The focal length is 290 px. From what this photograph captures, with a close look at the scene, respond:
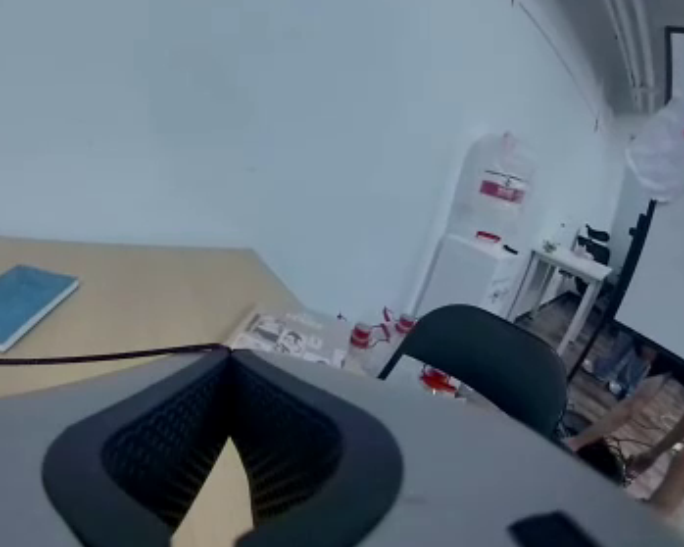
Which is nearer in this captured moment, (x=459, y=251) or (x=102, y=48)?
(x=102, y=48)

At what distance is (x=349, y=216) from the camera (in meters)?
1.021

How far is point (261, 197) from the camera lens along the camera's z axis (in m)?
0.793

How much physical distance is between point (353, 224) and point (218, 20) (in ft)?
2.497

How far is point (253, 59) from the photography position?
593 millimetres

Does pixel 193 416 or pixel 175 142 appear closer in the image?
pixel 193 416

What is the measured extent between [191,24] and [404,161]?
2.742ft

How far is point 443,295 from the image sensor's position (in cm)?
141.2

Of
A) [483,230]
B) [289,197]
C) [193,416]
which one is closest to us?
[193,416]

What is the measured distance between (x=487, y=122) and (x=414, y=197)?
0.560 metres

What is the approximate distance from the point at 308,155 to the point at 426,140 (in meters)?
0.518

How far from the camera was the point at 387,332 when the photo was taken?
122.1 cm

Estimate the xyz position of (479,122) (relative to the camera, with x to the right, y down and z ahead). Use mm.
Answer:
(650, -625, 1246)

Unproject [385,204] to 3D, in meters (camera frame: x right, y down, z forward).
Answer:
(0.162, -0.242, 1.098)

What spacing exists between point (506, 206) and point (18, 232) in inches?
65.83

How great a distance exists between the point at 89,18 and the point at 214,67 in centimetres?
32.5

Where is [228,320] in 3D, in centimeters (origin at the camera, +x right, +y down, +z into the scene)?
(-19.5, 9.0, 50.8)

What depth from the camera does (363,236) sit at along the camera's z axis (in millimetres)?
1103

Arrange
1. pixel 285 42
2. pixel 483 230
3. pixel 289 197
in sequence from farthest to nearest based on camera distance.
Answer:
pixel 483 230 → pixel 289 197 → pixel 285 42

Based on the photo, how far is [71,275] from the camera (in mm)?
420

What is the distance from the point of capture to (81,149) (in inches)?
17.81

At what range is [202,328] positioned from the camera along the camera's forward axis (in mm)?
464

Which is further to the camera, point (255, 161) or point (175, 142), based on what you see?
point (255, 161)
